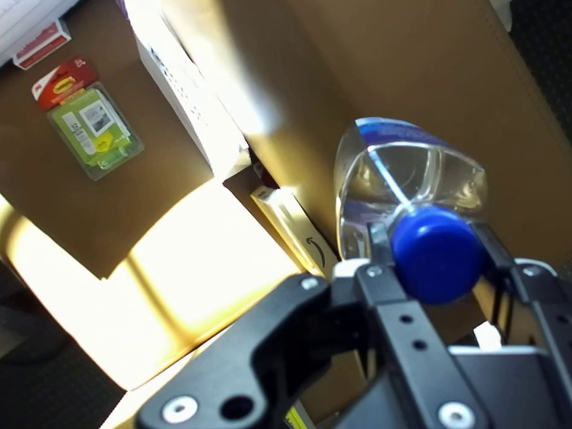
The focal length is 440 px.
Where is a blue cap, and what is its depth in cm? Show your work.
Location: (437, 257)
Endpoints: (412, 213), (460, 296)
Apparent span = sqrt((460 - 412)^2 + (296 - 213)^2) = 96 px
Real span: about 3.3 cm
Distance = focal length * real span / apparent span = 440 * 3.3 / 96 = 15.1 cm
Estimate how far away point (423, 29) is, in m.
0.332
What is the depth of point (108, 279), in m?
0.747
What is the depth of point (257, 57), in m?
0.388
